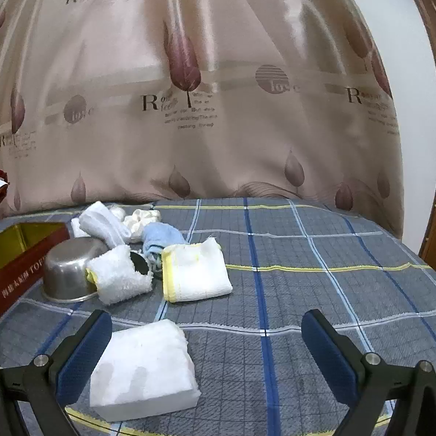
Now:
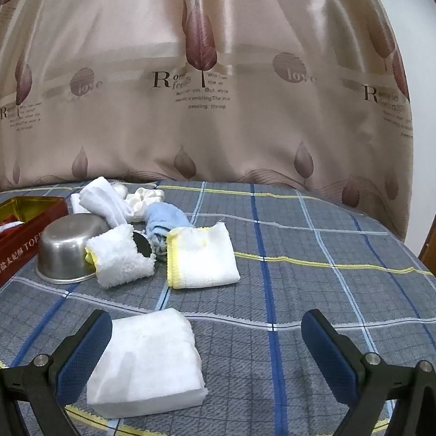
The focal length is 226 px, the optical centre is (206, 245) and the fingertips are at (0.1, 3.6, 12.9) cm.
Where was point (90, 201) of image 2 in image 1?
[89, 225]
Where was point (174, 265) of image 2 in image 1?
[169, 280]
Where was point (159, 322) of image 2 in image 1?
[154, 332]
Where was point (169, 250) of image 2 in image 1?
[164, 266]
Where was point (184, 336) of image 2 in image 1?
[177, 343]
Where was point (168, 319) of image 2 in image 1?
[162, 328]
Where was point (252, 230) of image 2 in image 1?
[246, 242]
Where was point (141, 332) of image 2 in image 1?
[138, 341]
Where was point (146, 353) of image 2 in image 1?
[143, 359]
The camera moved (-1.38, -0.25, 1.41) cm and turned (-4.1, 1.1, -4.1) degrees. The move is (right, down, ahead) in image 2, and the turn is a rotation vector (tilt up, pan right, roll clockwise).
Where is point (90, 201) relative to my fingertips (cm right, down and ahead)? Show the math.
In image 1: (89, 225)
Lens distortion: too large to triangulate
Estimated depth: about 26.9 cm
Right of the camera: about -15.6 cm
Down from the camera: about -5.9 cm
From the fingertips = (right, down, depth) - fingertips = (-15.6, -5.9, 26.9) - (0.1, 3.6, 12.9) = (-15.7, -9.5, 14.0) cm
Between the fingers? no
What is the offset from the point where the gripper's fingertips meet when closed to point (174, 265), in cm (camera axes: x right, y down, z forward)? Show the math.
In image 1: (169, 280)
Lens distortion: small
Corrected for the turn = (169, 280) rotated by (4.1, -1.1, 4.1) degrees = (163, 261)
Parallax in x = 163 - 174 = -11 px
Pixels from centre = 163 - 206 = -43 px
Depth = (focal length * move right - pixels from centre * move ahead) / parallax = (226 * (-1.38) - (-43) * 1.41) / (-11) = (-311.88 - (-60.63)) / (-11) = -251.25 / (-11) = 22.8 cm
Right of the camera = (x - centre x) * depth / focal length = (174 - 206) * 22.8 / 226 = -3.2 cm
Down from the camera = (y - centre y) * depth / focal length = (265 - 245) * 22.8 / 226 = 2.0 cm
From the fingertips = (right, down, depth) - fingertips = (-3.2, 2.0, 22.8) - (0.1, 3.6, 12.9) = (-3.3, -1.6, 9.9) cm
Between the fingers? no
